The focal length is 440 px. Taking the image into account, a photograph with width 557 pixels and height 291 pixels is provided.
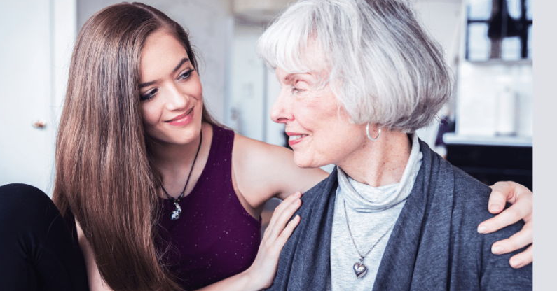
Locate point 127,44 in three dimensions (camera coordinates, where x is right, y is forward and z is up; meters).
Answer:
(-0.40, 1.13, 0.27)

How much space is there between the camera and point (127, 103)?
1141mm

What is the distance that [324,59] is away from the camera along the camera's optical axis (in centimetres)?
93

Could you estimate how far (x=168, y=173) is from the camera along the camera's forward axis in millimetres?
1395

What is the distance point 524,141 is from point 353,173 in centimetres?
277

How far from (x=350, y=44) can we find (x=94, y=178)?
0.77 m

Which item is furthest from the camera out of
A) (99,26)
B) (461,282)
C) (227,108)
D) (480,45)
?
(227,108)

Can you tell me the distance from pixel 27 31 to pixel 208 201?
7.45 feet

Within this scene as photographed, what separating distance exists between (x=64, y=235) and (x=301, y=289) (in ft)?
2.11

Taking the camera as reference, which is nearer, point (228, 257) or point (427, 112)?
point (427, 112)

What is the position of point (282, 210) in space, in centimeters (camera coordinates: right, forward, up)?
(1, 118, -17)

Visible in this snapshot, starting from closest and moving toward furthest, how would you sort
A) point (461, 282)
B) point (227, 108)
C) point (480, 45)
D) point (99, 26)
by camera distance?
point (461, 282), point (99, 26), point (480, 45), point (227, 108)

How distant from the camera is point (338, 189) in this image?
1158mm

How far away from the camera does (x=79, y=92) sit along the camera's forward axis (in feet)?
3.86

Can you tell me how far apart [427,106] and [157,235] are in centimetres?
84

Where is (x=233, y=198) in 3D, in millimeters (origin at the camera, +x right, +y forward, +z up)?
(-140, 1374, -165)

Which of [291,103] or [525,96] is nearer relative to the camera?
[291,103]

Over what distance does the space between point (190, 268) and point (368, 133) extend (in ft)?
2.33

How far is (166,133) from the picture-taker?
1224 millimetres

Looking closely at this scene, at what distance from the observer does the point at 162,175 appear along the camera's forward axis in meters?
1.39

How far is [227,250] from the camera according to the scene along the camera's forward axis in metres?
1.34

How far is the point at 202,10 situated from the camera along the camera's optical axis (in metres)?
4.18

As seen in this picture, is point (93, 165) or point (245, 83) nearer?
point (93, 165)
